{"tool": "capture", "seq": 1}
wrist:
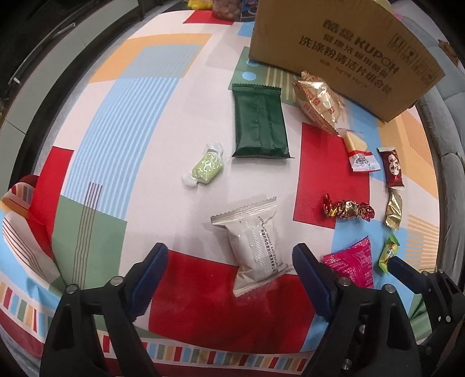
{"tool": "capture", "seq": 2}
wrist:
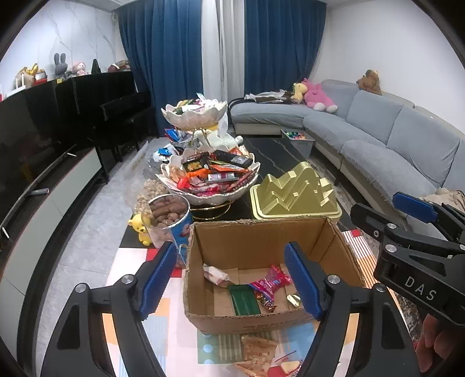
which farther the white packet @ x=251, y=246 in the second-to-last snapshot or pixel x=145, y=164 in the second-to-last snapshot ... pixel x=145, y=164 in the second-to-last snapshot
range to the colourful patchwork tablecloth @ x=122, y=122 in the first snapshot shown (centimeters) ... 16
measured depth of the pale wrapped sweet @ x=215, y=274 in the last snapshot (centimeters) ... 30
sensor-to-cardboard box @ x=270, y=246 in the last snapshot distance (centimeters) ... 31
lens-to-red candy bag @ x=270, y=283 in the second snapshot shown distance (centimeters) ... 30
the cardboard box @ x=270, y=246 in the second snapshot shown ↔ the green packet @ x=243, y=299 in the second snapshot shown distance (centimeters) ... 11
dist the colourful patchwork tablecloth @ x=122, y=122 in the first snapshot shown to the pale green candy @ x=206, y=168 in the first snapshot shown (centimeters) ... 12
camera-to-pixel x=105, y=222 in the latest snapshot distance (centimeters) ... 104
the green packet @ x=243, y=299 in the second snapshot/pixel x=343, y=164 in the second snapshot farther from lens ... pixel x=343, y=164 in the second snapshot
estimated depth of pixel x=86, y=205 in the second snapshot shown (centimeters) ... 117
